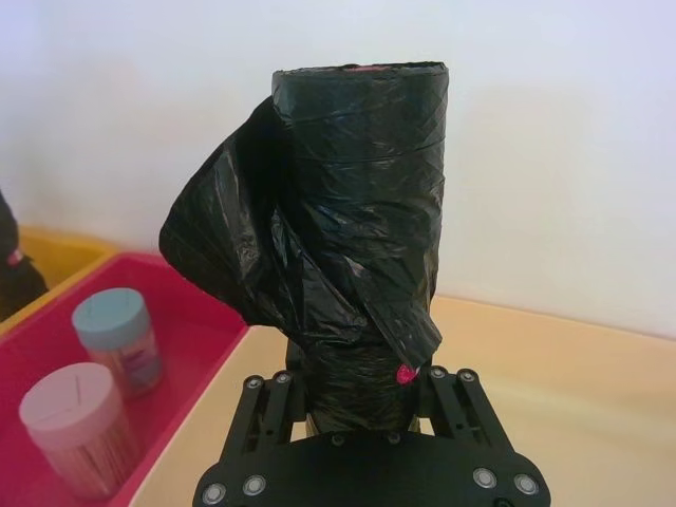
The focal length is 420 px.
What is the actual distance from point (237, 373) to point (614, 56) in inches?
11.38

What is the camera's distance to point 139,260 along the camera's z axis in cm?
38.4

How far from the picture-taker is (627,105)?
225 millimetres

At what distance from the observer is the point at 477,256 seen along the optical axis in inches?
12.29

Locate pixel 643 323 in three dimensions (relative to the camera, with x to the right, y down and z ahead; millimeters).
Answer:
(218, 50, 294)

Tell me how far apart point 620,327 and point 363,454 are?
28.0 centimetres

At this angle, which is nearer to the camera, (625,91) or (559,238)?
(625,91)

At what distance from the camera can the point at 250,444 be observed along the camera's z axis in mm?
123

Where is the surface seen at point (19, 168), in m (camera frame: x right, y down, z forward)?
(-0.325, -0.087, 0.417)

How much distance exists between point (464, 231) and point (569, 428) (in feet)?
0.57

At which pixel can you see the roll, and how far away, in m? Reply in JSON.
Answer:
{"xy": [359, 211], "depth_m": 0.098}

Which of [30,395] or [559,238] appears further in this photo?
[559,238]

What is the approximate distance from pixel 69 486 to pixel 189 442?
0.321 feet

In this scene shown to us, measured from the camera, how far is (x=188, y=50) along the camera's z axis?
0.981 ft

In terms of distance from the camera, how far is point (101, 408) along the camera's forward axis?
240 millimetres

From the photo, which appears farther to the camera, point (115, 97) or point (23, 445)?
point (115, 97)

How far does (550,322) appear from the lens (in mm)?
305

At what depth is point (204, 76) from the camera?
1.005 ft
